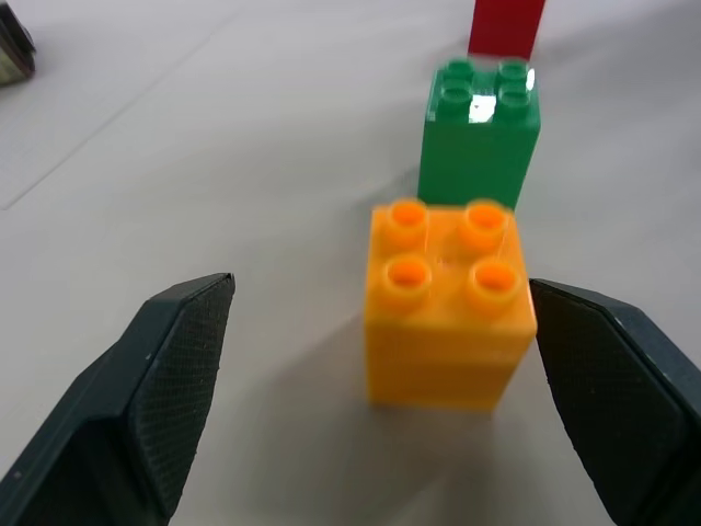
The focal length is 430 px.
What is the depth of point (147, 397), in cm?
5.9
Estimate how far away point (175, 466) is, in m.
0.067
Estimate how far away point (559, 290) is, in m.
0.093
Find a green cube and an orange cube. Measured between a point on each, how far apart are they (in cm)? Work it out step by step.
Green cube: at (483, 114), depth ≈ 12.2 cm
Orange cube: at (451, 315), depth ≈ 7.8 cm
Difference in the image plane ≈ 5.5 cm
Depth difference = 12.2 − 7.8 = 4.4 cm
Distance = √(difference in the image plane² + depth difference²) = √(5.5² + 4.4²) = 7.0 cm
